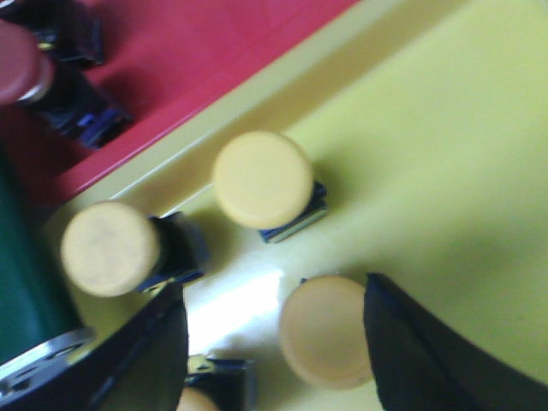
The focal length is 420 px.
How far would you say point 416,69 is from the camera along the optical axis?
0.768ft

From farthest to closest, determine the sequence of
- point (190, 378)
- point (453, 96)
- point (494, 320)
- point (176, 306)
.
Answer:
point (453, 96), point (494, 320), point (190, 378), point (176, 306)

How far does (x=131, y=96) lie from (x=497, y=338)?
0.242 m

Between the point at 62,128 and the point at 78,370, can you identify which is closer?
the point at 78,370

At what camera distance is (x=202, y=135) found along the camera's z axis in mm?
218

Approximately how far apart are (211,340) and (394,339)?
0.513 feet

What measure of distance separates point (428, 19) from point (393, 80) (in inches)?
1.42

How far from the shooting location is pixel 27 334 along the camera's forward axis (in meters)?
0.171

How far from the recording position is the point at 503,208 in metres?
0.214

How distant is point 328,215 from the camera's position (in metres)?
0.228

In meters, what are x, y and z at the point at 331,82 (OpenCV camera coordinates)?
(0.033, -0.062, 0.231)

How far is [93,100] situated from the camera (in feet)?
0.742

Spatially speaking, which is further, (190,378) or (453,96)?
(453,96)

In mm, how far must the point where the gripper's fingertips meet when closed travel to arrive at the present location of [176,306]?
31

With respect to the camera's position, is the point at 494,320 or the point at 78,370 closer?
the point at 78,370

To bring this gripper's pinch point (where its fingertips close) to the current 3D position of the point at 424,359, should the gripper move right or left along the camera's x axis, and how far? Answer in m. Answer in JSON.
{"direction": "right", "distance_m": 0.024}

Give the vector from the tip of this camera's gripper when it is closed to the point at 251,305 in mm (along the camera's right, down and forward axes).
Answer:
(-14, 27, 110)

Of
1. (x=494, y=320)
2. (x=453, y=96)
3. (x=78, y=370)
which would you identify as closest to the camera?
(x=78, y=370)

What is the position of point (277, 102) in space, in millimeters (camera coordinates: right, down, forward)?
(3, -49, 222)

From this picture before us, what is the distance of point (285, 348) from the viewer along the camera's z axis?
0.147 m

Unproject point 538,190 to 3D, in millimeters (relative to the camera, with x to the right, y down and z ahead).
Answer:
(133, -2, 213)

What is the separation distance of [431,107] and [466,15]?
56 millimetres

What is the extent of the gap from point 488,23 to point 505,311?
0.498 ft

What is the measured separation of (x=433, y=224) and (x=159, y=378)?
170mm

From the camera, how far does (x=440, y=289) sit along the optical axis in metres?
0.212

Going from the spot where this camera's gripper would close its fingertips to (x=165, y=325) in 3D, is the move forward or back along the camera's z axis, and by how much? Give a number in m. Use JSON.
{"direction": "back", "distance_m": 0.024}

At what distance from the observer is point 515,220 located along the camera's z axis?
0.212 metres
